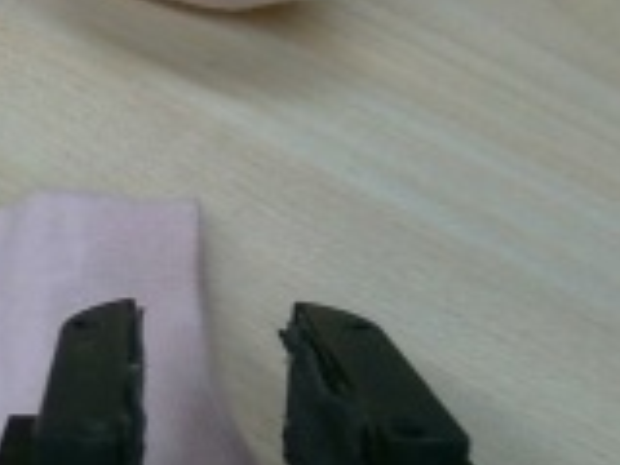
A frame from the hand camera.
In camera coordinates, the spot at (211, 203) has a depth of fourteen centimetres.
Relative to the camera, the spot at (308, 412) sits at a depth of nine centimetres.
A straight line from the spot at (211, 203) to the spot at (141, 122) would be two centimetres long.
Along the camera's viewing axis, the spot at (370, 373) is nine centimetres out.
In this image, the depth of the spot at (160, 40) is roughly sixteen centimetres.
The z-distance from the camera to the spot at (571, 249) is fifteen centimetres.
